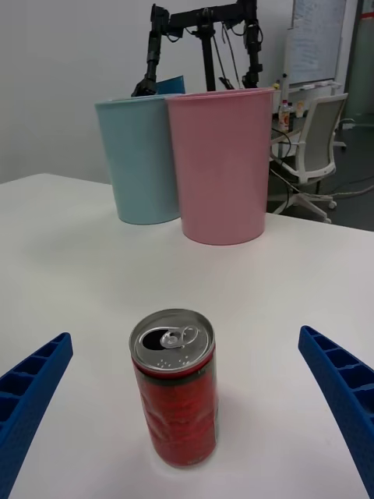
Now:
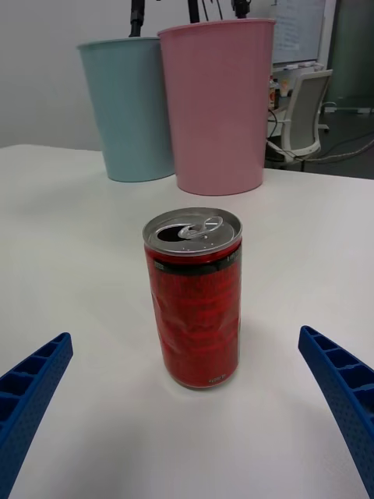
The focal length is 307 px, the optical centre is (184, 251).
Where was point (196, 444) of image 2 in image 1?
out of view
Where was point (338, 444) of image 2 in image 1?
out of view
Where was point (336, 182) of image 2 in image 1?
[335, 233]
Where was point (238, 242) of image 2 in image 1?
[210, 355]
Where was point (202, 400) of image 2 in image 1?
[182, 478]
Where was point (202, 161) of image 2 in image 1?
[204, 214]
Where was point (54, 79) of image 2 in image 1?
[75, 105]
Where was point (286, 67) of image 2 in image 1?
[302, 87]
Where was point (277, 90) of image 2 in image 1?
[292, 113]
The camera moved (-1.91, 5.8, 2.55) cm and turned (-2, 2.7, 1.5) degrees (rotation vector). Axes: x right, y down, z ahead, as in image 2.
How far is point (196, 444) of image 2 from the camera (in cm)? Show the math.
Match in image 1: out of view, so can't triangulate
Estimated depth ≈ 16.5 cm
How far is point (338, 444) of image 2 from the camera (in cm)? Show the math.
Match in image 1: out of view, so can't triangulate
Estimated depth ≈ 16.0 cm
